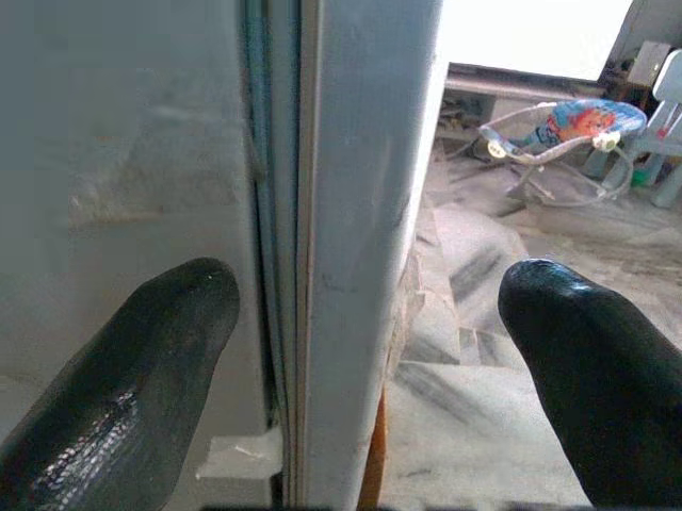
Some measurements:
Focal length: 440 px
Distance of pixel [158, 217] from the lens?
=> 10.7 cm
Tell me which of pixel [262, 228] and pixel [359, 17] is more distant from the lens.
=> pixel [262, 228]
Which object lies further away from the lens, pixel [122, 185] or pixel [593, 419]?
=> pixel [122, 185]
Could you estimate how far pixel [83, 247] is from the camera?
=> 11.1 cm
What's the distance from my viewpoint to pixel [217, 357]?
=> 10.1 cm
